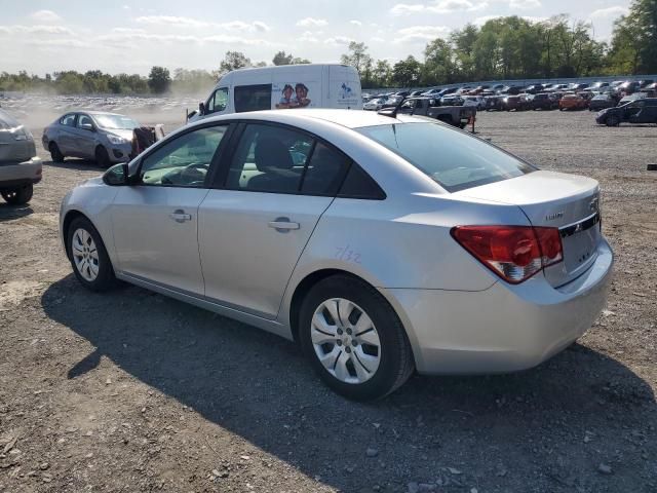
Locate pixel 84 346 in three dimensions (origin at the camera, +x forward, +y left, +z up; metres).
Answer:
(4.01, 1.78, -0.73)

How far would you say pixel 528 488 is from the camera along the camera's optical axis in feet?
8.18

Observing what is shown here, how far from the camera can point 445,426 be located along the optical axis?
9.78 ft

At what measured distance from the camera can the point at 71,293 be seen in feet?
16.6

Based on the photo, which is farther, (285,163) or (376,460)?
(285,163)

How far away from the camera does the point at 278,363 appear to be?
12.3 ft

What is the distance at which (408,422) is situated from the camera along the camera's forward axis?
3.02 meters

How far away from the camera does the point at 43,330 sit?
4316 millimetres

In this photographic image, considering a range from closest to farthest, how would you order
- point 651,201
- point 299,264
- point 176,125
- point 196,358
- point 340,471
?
point 340,471
point 299,264
point 196,358
point 651,201
point 176,125

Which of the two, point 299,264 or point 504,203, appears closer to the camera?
point 504,203

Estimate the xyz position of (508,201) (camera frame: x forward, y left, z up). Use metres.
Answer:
(2.77, -0.91, 0.23)

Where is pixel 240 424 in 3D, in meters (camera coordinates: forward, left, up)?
(3.04, 0.49, -0.99)

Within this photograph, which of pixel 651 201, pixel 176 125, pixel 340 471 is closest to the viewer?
pixel 340 471

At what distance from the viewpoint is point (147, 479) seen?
2633mm

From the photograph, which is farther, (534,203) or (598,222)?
(598,222)

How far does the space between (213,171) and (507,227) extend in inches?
83.9

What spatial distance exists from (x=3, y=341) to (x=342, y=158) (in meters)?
2.96

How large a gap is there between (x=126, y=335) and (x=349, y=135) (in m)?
2.32

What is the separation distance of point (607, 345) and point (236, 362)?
2566 mm

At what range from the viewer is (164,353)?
12.8 ft

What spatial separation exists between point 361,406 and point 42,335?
2622mm

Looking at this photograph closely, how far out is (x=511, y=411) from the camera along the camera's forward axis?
10.2ft

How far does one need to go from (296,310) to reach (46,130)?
15.5m
